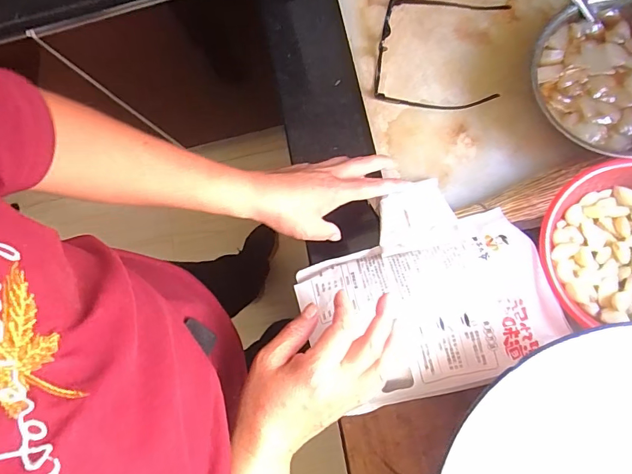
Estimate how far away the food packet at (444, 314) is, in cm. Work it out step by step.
Edges: (311, 341), (541, 267)
Actual span ≈ 23.2 cm
Span in pixels = √((541 − 311)² + (341 − 267)²) = 242 px
Focal length ≈ 430 px
Depth = focal length × actual span ÷ span in pixels = 430 × 23.2 ÷ 242 = 41.2 cm
